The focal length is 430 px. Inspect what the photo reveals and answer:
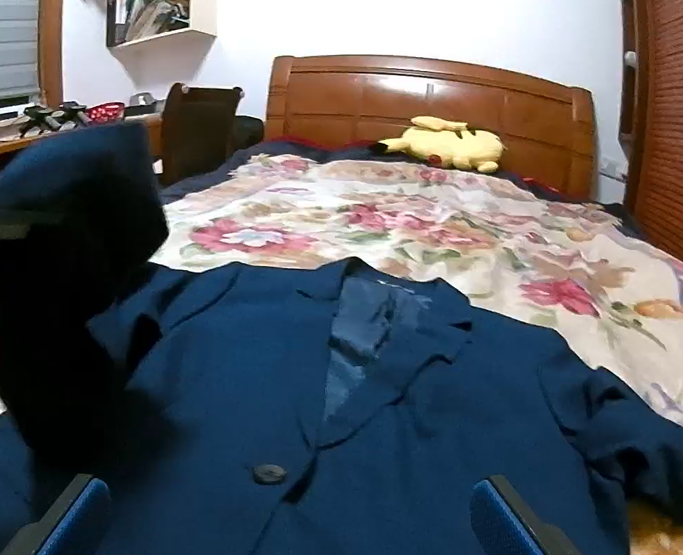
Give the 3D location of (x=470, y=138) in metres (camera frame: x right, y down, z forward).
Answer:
(0.493, -0.540, 1.573)

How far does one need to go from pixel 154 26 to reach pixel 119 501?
7.469 feet

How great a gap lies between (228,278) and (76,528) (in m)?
0.455

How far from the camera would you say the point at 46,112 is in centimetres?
139.7

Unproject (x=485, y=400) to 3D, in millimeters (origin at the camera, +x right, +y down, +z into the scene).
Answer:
(115, 92, 323)

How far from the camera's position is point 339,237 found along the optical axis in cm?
78.1

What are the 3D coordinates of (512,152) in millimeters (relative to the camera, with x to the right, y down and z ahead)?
(704, -536, 1667)

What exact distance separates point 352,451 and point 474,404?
0.358 feet

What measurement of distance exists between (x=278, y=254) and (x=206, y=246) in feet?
0.396

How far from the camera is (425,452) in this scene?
10.70 inches

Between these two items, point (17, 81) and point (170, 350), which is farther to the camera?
point (17, 81)

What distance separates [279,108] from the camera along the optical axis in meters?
1.902

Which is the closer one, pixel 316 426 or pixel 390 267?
pixel 316 426

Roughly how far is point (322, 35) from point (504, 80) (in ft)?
2.704

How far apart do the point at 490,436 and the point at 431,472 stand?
5.9 cm

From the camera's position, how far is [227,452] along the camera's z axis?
257mm

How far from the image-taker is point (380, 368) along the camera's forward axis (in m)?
0.361

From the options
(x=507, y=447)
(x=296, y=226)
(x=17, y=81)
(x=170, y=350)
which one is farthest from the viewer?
(x=17, y=81)

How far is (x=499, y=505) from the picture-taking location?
0.301 feet

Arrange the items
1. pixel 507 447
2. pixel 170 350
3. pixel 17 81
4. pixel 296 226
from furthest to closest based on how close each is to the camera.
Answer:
1. pixel 17 81
2. pixel 296 226
3. pixel 170 350
4. pixel 507 447

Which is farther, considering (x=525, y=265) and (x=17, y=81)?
(x=17, y=81)

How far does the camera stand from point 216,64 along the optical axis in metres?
2.001

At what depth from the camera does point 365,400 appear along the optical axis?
1.061 ft
